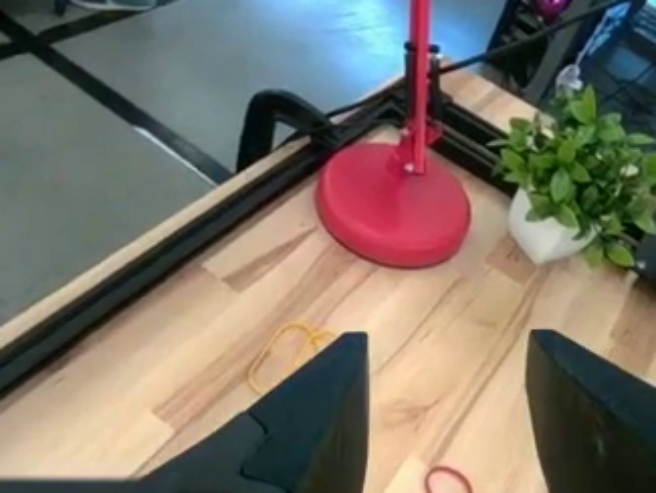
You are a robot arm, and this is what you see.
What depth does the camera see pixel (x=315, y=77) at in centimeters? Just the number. 237.3
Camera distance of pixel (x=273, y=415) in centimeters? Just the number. 7.5
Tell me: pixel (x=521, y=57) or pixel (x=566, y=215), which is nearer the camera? pixel (x=566, y=215)
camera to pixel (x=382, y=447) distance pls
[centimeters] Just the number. 46.0
